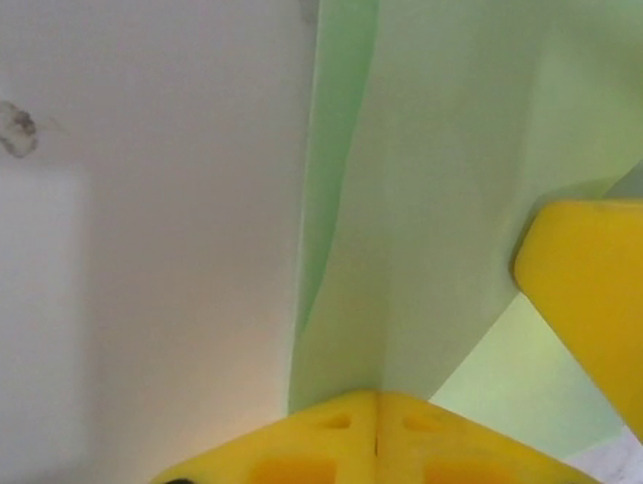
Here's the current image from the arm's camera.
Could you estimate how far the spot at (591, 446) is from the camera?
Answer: About 134 mm.
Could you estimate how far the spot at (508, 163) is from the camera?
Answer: About 91 mm.
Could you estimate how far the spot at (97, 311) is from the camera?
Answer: About 67 mm.
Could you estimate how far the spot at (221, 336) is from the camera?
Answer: About 75 mm.
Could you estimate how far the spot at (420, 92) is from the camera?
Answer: About 79 mm.
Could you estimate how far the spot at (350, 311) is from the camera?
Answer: About 84 mm.
